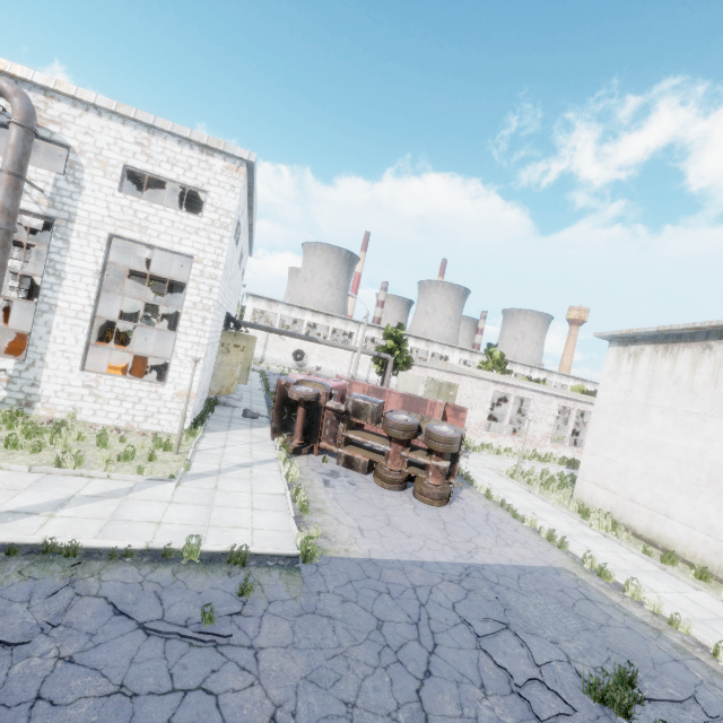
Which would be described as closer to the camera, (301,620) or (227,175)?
(301,620)

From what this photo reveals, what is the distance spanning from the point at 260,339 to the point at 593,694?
52.6m

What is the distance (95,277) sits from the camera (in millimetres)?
13047

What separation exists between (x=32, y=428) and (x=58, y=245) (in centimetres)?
635

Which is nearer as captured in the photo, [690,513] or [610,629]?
[610,629]

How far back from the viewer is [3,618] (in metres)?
4.96

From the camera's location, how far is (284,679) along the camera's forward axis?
16.5 ft

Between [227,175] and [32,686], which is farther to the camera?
[227,175]

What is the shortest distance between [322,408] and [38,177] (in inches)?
503

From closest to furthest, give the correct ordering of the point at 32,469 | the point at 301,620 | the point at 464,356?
the point at 301,620, the point at 32,469, the point at 464,356

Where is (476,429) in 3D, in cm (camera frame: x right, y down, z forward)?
(848, 505, 2673)

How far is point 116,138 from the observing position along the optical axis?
12891 millimetres

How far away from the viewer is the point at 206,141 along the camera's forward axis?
531 inches

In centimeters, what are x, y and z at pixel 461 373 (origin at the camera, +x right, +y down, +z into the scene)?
(818, 97, 2956)

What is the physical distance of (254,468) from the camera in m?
12.5

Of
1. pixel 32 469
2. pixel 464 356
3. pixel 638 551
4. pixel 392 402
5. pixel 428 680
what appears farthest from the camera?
pixel 464 356

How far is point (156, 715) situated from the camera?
421cm

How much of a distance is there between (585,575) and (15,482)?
1472 cm

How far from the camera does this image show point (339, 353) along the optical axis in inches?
2282

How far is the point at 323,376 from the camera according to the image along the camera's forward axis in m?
18.3

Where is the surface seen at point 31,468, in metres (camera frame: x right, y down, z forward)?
(-8.14, 2.63, 8.91)

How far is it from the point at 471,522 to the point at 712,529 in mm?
8123

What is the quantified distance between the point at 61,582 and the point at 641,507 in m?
18.1
